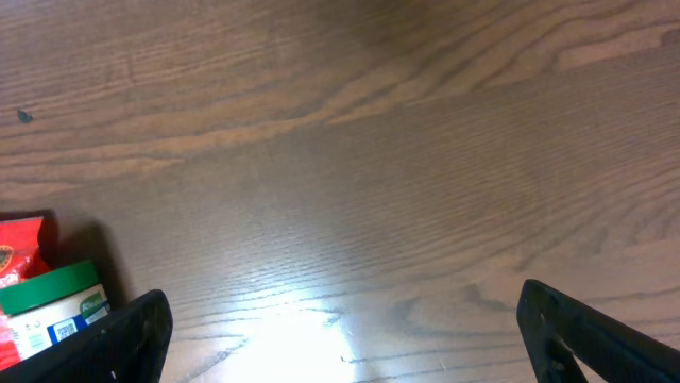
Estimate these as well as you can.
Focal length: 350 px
Find the gripper displacement, left-right and up-down in the camera view, that aligns it with the barcode at <65, 326>. I need it in inches. Answer in JSON. Count right and down as positive.
=> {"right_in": -8.6, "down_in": 5.6}
how far is the red snack packet at <22, 264> in front of gripper along the direction its pointing
I need it in inches. Answer in JSON.
=> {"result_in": 6.9}
How big is the sideways gap from the hand to the red snack packet at <22, 264>, and which way? I need it in inches. Answer in JSON. Positive means right.
=> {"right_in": -11.1}
Does the TCP fall short of the barcode at <65, 326> after 3 inches along its heading? Answer in JSON.
=> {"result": true}
